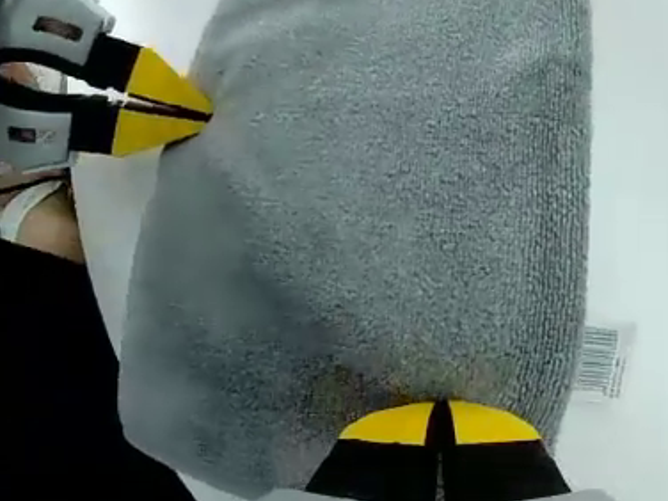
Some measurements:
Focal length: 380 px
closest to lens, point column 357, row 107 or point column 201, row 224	point column 357, row 107
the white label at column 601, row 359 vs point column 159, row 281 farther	point column 159, row 281
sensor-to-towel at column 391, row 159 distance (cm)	13
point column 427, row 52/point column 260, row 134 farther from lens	point column 260, row 134
